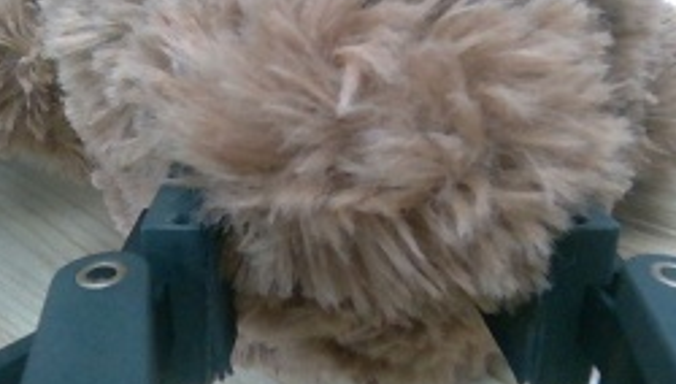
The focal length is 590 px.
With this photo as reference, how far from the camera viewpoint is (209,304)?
7.5cm

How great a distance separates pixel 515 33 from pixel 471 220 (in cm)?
2.1

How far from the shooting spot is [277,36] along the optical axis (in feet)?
0.214

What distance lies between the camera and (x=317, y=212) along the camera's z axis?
0.067 m

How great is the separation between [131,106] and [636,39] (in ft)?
0.225

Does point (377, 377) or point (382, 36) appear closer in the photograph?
point (382, 36)

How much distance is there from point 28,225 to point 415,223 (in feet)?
0.640

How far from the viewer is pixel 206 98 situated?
2.63 inches

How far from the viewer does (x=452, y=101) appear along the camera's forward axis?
6.5 centimetres

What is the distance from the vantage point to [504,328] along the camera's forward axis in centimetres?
8.4

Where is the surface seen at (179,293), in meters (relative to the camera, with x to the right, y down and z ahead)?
(-0.020, 0.013, 0.074)

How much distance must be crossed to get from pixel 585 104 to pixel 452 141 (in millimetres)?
16

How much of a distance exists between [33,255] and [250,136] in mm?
172

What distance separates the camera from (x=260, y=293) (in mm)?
80

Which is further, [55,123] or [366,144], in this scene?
[55,123]

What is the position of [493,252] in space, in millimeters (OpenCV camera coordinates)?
(17, 7, 68)

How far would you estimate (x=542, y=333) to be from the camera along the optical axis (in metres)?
0.078

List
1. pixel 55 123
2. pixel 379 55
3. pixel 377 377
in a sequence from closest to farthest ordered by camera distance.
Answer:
pixel 379 55 < pixel 377 377 < pixel 55 123

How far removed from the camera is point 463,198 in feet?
0.217

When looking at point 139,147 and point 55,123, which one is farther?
point 55,123

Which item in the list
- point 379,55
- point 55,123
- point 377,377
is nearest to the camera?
point 379,55

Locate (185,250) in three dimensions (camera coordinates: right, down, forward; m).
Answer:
(-0.019, 0.007, 0.072)
